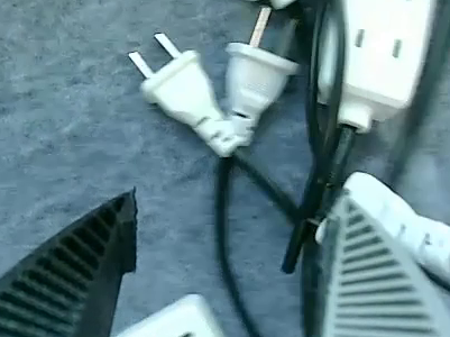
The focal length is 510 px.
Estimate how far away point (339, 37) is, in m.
0.158
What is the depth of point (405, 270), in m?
0.097
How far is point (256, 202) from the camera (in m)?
0.185
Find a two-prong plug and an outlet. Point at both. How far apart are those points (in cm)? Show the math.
Two-prong plug: at (181, 89), depth ≈ 18.1 cm
Outlet: at (391, 1), depth ≈ 16.4 cm
Offset in the image plane ≈ 7.2 cm
Depth offset = 18.1 - 16.4 = 1.7 cm
Distance = sqrt(offset in the image plane^2 + depth offset^2) = sqrt(7.2^2 + 1.7^2) = 7.4 cm
